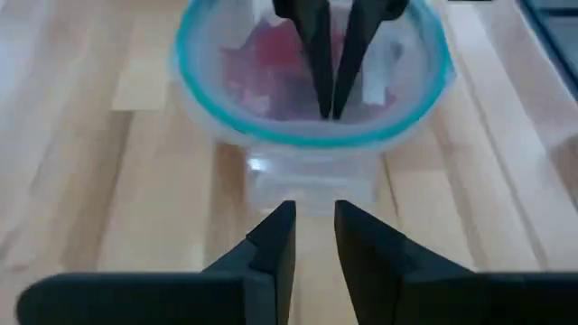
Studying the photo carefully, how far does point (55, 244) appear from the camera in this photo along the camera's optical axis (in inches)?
7.84

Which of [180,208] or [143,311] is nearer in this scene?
[143,311]

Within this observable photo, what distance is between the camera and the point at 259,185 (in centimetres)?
22.0

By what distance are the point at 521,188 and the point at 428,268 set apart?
0.232 metres

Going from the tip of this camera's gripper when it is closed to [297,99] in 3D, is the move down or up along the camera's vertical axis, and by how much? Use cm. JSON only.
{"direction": "up", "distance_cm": 6.0}

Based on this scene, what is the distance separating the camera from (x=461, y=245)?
0.207 metres

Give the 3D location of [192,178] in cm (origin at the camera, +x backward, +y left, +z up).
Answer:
(-22.7, 7.7, -1.0)

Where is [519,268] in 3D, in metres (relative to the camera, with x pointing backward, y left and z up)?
(-0.201, -0.158, -0.072)

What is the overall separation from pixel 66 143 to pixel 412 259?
27.8 cm

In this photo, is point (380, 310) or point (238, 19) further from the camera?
point (238, 19)

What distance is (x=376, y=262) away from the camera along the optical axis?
0.070 meters

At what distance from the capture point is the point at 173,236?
20.4 centimetres

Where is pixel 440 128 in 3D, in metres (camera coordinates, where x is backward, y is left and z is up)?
(-0.258, -0.132, 0.032)

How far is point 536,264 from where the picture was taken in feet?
0.662

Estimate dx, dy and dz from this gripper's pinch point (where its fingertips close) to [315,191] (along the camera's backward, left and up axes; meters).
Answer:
(-0.108, -0.008, -0.001)

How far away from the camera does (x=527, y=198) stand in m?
0.227

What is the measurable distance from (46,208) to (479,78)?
393mm

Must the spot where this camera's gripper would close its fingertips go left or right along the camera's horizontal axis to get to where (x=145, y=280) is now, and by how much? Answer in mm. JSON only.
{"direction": "left", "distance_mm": 27}

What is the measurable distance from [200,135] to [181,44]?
9.2 cm

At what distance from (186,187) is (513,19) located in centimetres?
40.7

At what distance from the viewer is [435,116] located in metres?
0.264

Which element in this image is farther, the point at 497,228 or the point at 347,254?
the point at 497,228

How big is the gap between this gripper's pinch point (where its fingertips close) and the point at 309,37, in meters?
0.092

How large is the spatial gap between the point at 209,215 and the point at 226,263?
6.28 inches

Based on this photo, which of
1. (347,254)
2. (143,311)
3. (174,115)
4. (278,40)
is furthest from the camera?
(174,115)

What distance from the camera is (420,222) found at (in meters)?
0.215

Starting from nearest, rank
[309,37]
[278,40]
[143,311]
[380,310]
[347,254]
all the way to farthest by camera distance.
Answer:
[143,311] → [380,310] → [347,254] → [309,37] → [278,40]
